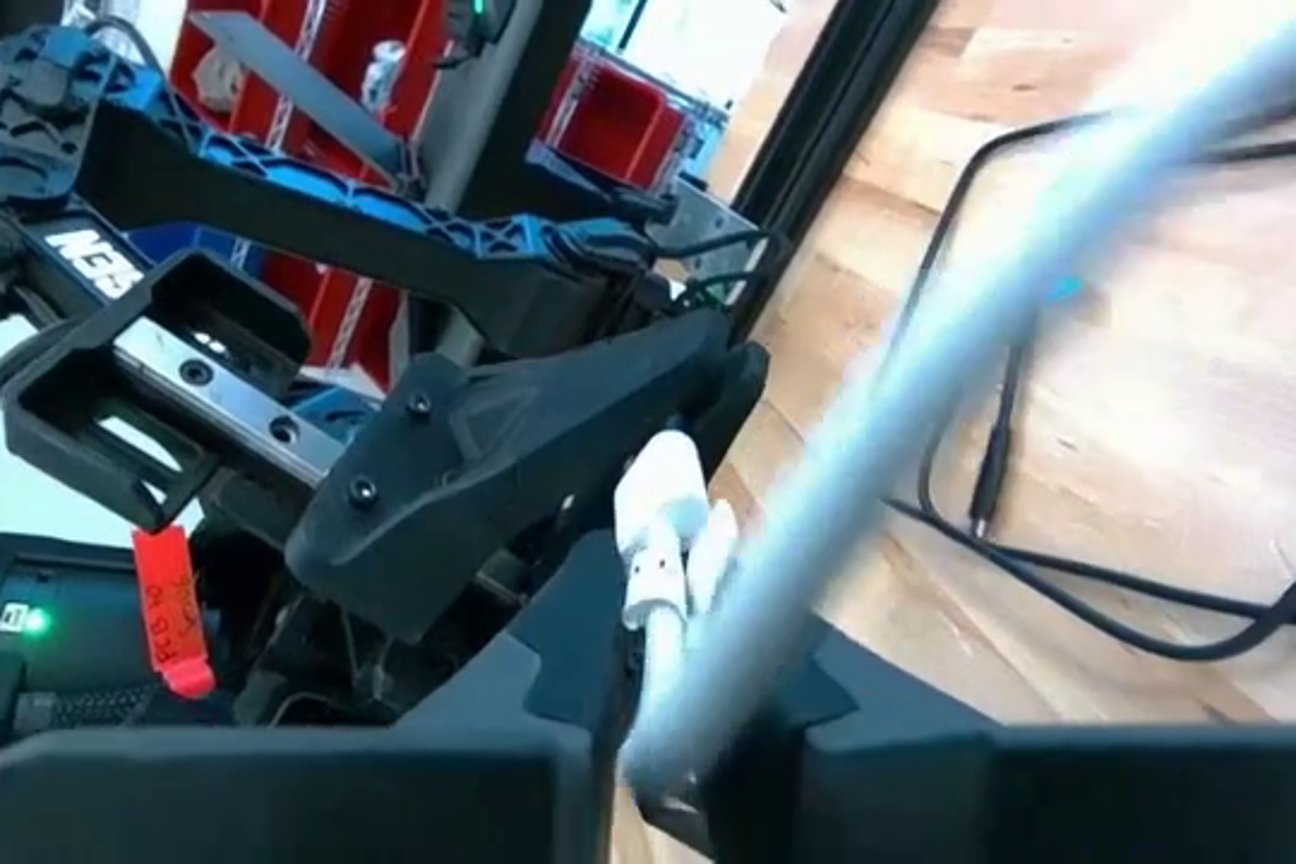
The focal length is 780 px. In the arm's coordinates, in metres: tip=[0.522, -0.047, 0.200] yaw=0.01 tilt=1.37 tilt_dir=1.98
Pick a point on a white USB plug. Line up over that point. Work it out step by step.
White USB plug: pixel (661, 522)
Spot straight below the gripper: right of the picture
Offset right in the picture ≈ 0.010 m (measured parallel to the ground, though from here the point appears left of the landing spot)
Offset up in the picture ≈ 0.000 m
Picture right, in the arm's axes = (cos(yaw), sin(yaw)) = (cos(0.01), sin(0.01)) = (1.000, 0.010)
Picture up, in the arm's axes = (-sin(yaw), cos(yaw)) = (-0.010, 1.000)
Move = offset right × picture right + offset up × picture up = 0.010 × (1.000, 0.010) + 0.000 × (-0.010, 1.000) = (0.010, 0.000) m
Target = tip + move = (0.522, -0.047) + (0.010, 0.000) = (0.532, -0.047) m
Distance to move = √(0.010² + 0.000²) = 0.010 m
Lined up to begin with (within 0.02 m)? 0.010 < 0.02, so yes
